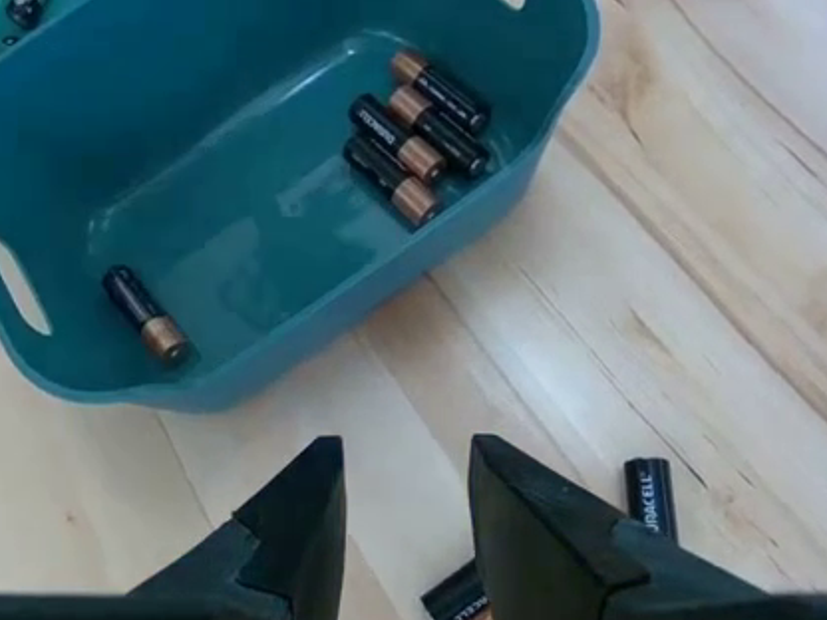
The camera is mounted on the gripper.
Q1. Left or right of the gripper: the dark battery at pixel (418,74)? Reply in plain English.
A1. Right, that's it.

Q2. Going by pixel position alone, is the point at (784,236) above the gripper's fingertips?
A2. Yes.

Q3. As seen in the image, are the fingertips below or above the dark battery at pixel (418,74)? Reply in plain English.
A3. The fingertips appear below the dark battery at pixel (418,74) in the image.

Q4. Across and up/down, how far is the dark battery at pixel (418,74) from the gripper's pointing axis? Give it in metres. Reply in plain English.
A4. Shift 0.021m to the right and 0.073m up.

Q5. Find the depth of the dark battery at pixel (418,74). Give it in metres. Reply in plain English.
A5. It's about 0.270m away.

